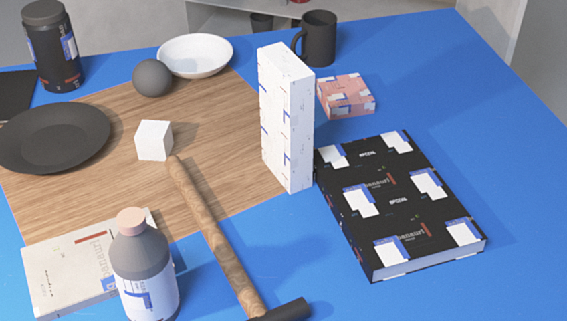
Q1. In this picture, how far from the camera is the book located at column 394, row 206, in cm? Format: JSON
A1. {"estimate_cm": 84.6}

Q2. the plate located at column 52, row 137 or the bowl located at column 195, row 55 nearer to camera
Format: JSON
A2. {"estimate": "plate"}

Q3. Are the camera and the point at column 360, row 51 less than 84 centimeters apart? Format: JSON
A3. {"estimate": false}

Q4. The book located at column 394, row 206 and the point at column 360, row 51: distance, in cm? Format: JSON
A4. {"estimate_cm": 44.3}

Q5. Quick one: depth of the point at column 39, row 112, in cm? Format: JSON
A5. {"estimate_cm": 103.3}

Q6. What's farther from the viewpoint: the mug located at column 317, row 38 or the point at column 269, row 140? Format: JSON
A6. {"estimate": "mug located at column 317, row 38"}

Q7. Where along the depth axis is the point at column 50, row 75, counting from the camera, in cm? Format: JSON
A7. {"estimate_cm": 106.9}

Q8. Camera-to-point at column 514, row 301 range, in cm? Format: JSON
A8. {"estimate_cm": 76.0}

